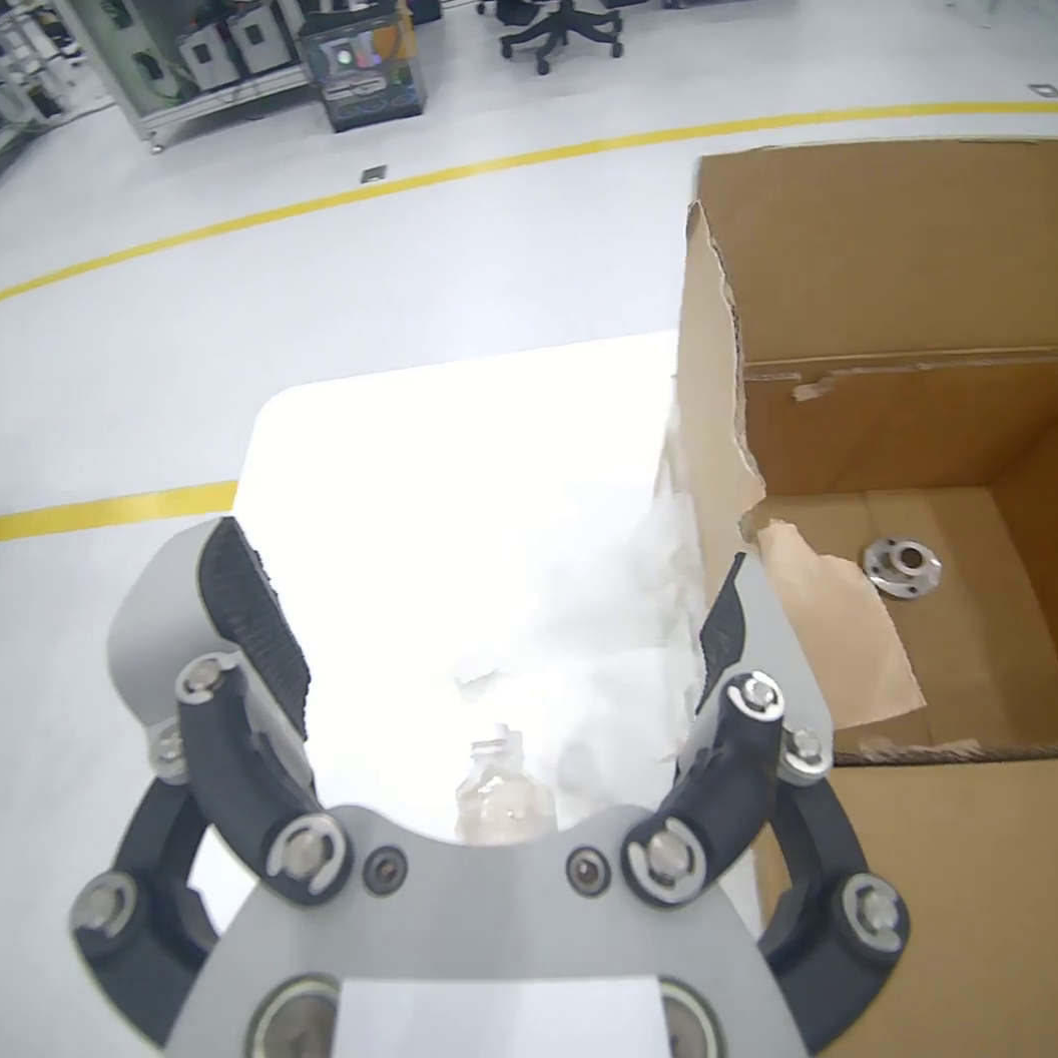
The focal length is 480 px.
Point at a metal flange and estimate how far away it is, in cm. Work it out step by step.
Position in the image: (900, 568)
Edge pixels: (898, 598), (905, 539)
Size in pixels = √((905 − 898)² + (598 − 539)²) = 59 px
Real size ≈ 4.8 cm
Distance = focal length × real size ÷ size in pixels = 480 × 4.8 ÷ 59 = 39.1 cm
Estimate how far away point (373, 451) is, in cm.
53.4
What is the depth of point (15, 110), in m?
3.049
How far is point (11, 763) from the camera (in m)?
1.072
